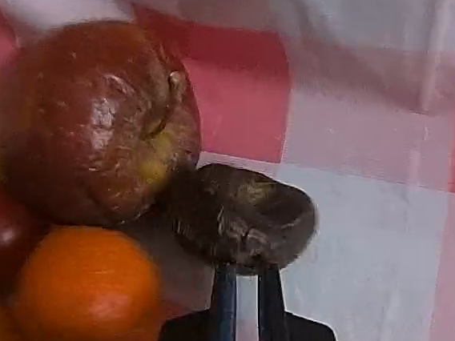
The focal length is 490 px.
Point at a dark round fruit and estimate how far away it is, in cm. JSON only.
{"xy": [244, 218], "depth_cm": 12.5}
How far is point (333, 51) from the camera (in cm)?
13.9
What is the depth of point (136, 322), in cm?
10.9
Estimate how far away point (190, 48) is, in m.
0.16
